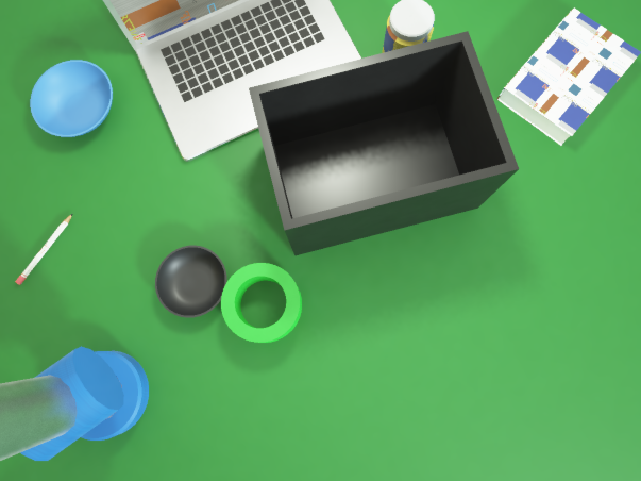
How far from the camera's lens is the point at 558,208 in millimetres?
759

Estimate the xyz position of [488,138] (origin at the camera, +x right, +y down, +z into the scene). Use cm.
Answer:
(22.0, -13.3, 63.3)

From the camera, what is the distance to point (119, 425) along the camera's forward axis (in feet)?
2.195

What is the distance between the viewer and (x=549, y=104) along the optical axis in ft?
2.491

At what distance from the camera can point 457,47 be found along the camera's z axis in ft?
2.131

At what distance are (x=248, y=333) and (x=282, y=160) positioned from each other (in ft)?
0.947

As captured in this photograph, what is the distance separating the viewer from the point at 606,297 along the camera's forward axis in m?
0.727

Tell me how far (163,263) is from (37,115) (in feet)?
1.105

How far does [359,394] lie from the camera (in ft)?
2.311

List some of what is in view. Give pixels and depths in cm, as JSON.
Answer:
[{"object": "jar", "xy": [408, 25], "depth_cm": 72.0}, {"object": "pencil", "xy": [43, 250], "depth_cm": 75.5}, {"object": "book", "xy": [568, 76], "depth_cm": 76.9}, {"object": "bowl", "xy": [190, 281], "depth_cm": 74.3}]

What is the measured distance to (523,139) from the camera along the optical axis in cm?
78.6

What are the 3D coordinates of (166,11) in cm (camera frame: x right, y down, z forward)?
(-25.4, -37.7, 78.6)

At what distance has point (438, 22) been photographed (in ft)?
2.744

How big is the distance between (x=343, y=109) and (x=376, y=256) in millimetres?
233
